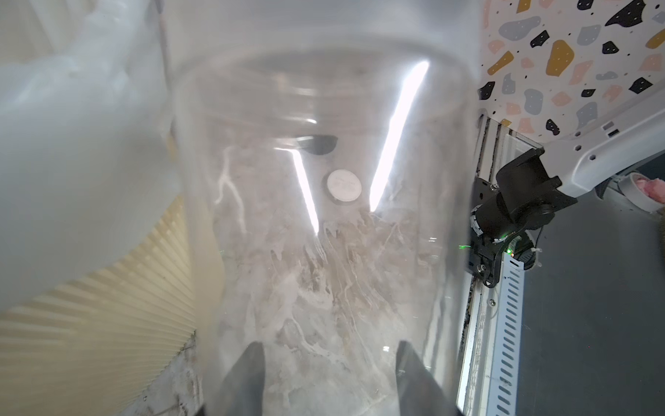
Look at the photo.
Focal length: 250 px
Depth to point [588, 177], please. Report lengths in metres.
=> 0.297 metres
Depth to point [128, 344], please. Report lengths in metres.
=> 0.176 metres
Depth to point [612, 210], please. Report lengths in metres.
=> 0.559 metres
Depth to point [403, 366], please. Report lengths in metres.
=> 0.079 metres
